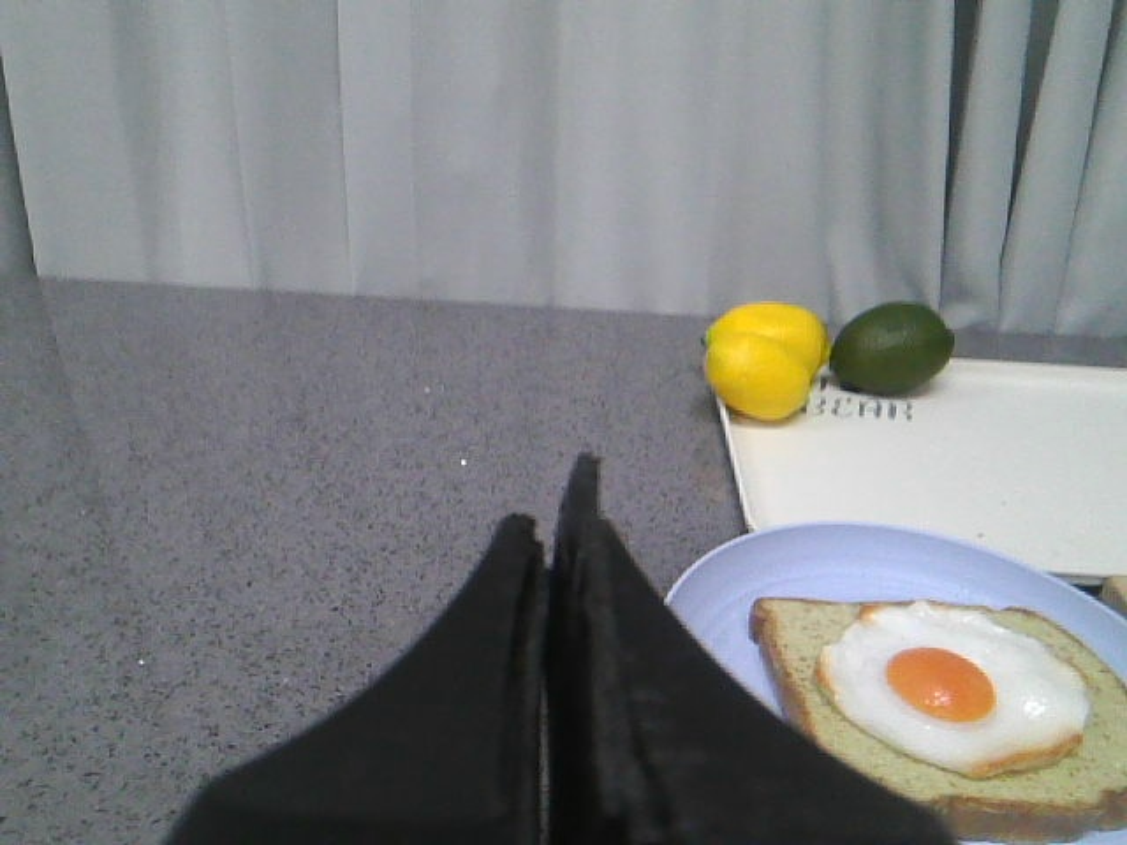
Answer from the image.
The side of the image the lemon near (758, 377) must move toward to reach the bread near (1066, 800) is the right.
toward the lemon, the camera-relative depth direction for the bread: farther
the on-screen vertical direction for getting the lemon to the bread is down
